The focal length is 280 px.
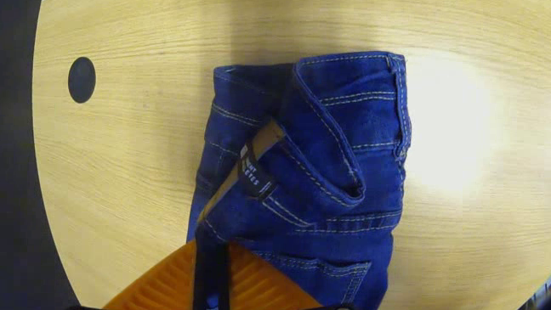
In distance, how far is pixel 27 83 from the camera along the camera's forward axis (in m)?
0.248

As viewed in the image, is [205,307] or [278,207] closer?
[205,307]

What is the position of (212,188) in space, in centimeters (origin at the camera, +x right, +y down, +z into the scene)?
(-4.6, 2.9, 19.7)

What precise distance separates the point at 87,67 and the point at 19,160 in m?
0.207

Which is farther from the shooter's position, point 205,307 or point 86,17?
point 86,17

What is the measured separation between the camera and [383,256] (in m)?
0.150

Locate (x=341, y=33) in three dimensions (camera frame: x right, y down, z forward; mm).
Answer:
(46, -84, 154)

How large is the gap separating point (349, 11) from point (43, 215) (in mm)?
491

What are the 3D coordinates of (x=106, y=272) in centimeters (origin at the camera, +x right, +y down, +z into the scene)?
(-21.4, 19.2, 28.8)

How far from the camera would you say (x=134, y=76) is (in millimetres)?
200

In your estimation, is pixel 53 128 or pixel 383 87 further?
pixel 53 128

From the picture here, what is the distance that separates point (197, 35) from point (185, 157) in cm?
10.9

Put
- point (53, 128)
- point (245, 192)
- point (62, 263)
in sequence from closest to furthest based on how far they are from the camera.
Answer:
point (245, 192) → point (53, 128) → point (62, 263)

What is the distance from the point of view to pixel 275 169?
0.127 metres

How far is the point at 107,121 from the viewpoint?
8.68 inches

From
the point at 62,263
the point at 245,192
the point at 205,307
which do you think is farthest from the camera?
the point at 62,263

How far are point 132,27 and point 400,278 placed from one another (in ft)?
1.084

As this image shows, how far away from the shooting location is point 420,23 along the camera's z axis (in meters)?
0.138

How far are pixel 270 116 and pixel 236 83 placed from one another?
35mm

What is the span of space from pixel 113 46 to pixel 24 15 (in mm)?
215

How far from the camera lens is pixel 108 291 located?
11.93 inches

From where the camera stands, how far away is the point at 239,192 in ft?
0.423

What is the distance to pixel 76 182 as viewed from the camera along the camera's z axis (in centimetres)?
25.7
